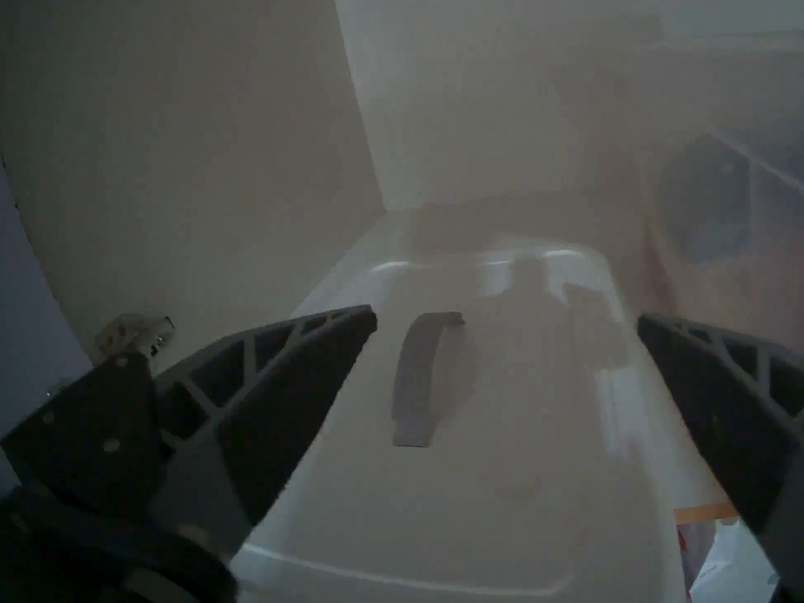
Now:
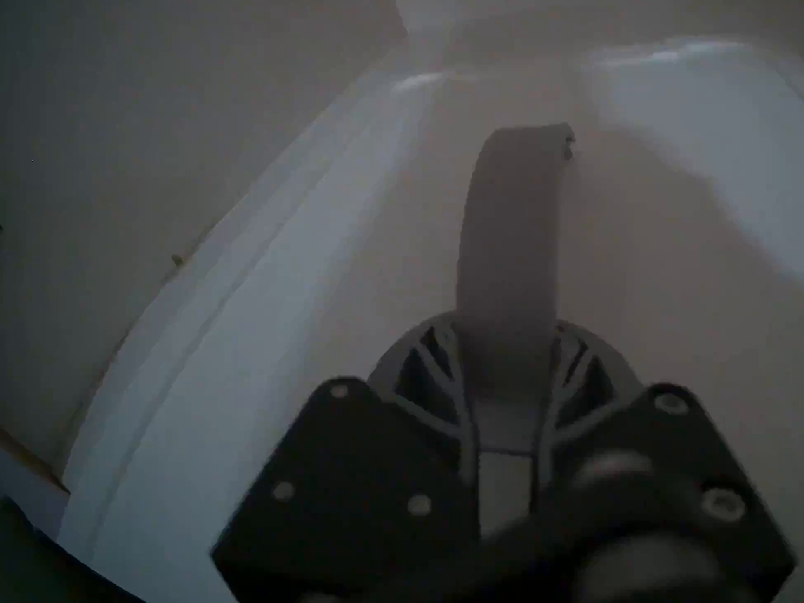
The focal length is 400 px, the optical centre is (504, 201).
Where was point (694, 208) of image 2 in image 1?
[511, 343]
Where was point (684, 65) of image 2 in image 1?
[535, 263]
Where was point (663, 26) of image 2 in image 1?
[539, 230]
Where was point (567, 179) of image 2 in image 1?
[459, 329]
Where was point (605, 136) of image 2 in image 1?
[483, 306]
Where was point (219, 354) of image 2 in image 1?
hidden
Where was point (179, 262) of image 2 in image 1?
hidden
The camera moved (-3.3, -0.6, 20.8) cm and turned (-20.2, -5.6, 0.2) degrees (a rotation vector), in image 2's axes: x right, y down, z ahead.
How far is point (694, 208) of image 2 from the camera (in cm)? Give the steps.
In image 1: (511, 343)
Lens distortion: small
With the camera's turn undone = (511, 343) rotated by (20.2, 5.6, -0.2) degrees = (549, 197)
Parallax in x = 549 - 694 = -145 px
Pixels from centre = 549 - 504 = 45 px
Depth = (focal length · move right - pixels from centre · move ahead) / parallax = (400 · (-3.3) - 45 · 20.8) / (-145) = (-1320 - 936) / (-145) = -2256 / (-145) = 15.6 cm
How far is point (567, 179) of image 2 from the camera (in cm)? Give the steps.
In image 1: (459, 329)
Lens distortion: small
With the camera's turn undone = (459, 329) rotated by (20.2, 5.6, -0.2) degrees = (500, 184)
Parallax in x = 500 - 567 = -67 px
Pixels from centre = 500 - 504 = -4 px
Depth = (focal length · move right - pixels from centre · move ahead) / parallax = (400 · (-3.3) - (-4) · 20.8) / (-67) = (-1320 - (-83.2)) / (-67) = -1236.8 / (-67) = 18.5 cm
